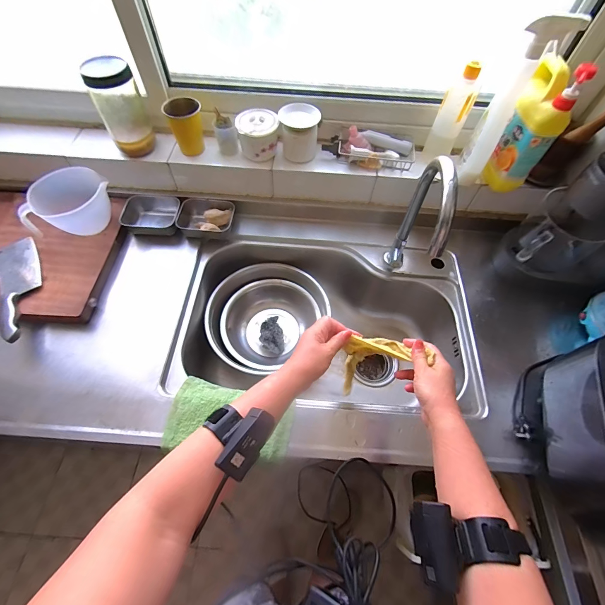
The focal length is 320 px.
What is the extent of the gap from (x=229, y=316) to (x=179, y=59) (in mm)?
627

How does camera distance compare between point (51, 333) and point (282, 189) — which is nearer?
point (51, 333)

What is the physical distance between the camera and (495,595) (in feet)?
0.91

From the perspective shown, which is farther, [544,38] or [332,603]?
[544,38]

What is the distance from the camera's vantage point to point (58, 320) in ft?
2.25

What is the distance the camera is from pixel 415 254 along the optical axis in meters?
0.85

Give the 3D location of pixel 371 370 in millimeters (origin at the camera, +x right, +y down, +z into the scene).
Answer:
(199, 196, 910)

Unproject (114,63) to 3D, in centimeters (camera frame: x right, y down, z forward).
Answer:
(-37.1, -47.1, 62.4)

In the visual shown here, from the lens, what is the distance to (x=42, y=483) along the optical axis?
1207 mm

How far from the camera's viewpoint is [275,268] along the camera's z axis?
2.786 ft

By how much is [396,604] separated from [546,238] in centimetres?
129.5

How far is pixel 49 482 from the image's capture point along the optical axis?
1208mm

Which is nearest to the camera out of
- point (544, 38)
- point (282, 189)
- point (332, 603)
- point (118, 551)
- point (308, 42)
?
point (118, 551)

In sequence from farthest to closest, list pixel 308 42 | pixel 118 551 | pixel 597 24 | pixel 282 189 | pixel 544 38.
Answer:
pixel 282 189, pixel 308 42, pixel 597 24, pixel 544 38, pixel 118 551

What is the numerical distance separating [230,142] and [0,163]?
63.0 centimetres

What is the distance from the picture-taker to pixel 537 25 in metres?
0.51

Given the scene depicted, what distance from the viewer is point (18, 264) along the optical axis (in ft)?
2.38

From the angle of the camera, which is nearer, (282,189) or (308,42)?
(308,42)

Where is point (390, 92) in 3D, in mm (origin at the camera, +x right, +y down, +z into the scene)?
(207, -493, 743)

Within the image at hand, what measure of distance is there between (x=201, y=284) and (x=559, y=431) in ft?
2.58

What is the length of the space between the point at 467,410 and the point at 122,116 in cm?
94.5

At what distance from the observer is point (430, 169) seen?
56.7 cm

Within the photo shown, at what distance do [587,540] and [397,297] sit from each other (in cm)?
56.4
